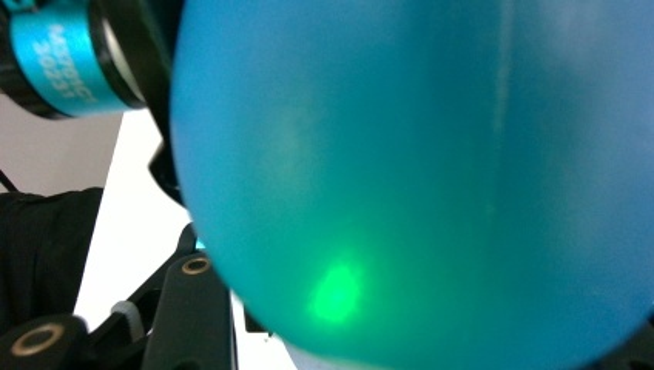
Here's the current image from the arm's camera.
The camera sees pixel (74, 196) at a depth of 377 mm.
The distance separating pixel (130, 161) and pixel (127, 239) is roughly 68 mm.
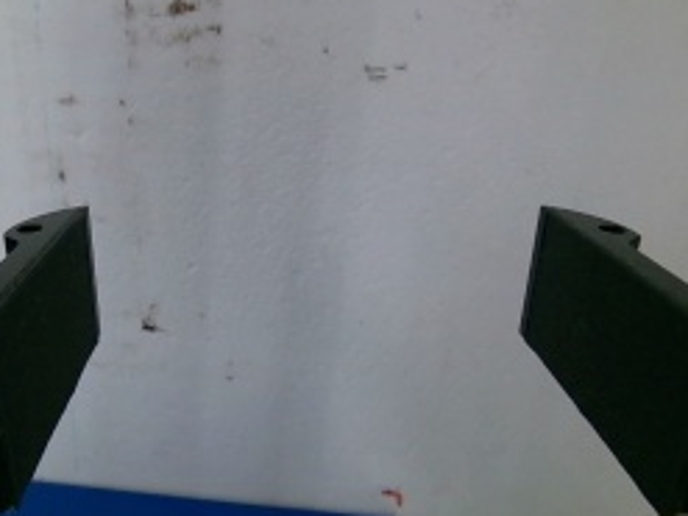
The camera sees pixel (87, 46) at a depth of 230 mm.
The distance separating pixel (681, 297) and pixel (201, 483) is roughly 255 mm.
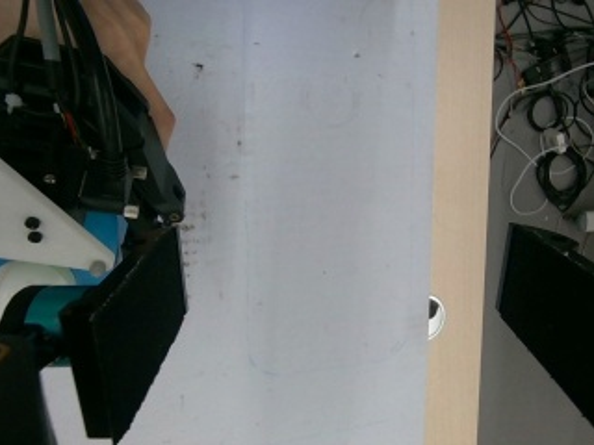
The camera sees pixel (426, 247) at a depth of 447 mm.
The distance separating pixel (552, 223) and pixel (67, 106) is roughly 1567 mm.
